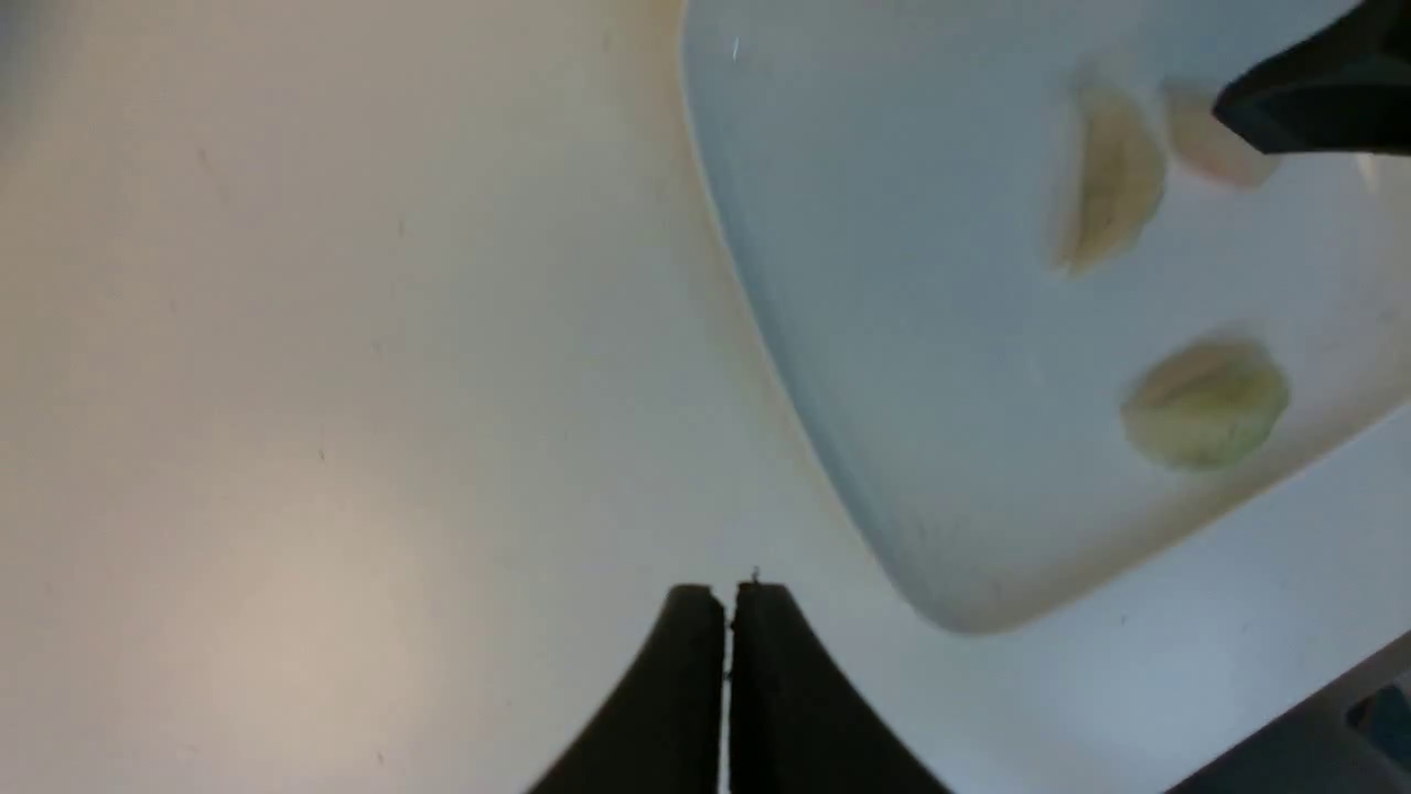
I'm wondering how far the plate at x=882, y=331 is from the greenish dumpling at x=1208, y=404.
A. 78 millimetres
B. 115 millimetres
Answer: B. 115 millimetres
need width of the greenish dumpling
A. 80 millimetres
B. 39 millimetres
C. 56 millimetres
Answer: C. 56 millimetres
